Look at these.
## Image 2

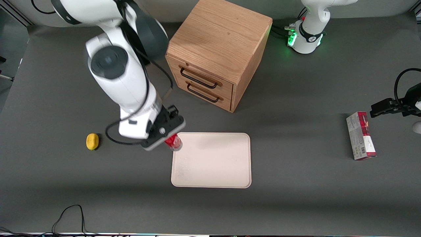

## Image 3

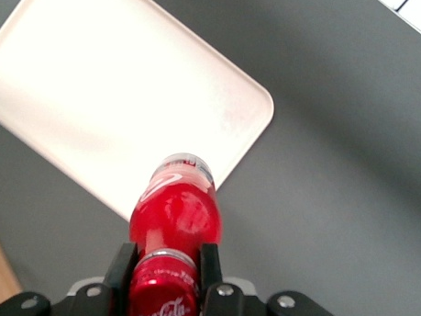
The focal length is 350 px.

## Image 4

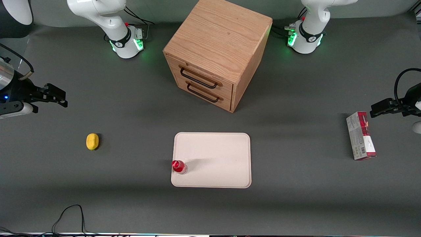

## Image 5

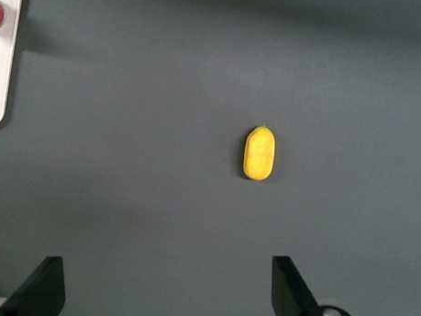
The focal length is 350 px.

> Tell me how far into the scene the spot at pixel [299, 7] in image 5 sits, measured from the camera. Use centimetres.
57.5 cm
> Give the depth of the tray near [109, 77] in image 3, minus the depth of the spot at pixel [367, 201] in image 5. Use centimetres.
-15.2 cm
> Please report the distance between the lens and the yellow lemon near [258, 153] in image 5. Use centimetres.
56.3 cm
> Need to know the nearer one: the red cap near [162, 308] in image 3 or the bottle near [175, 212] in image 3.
the red cap
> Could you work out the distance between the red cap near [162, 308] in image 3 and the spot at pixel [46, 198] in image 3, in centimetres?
45.0 cm
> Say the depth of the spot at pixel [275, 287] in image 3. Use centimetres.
55.4 cm
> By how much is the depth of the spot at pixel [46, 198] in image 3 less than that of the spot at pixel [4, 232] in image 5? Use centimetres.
8.8 cm
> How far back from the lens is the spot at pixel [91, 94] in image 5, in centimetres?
57.0 cm
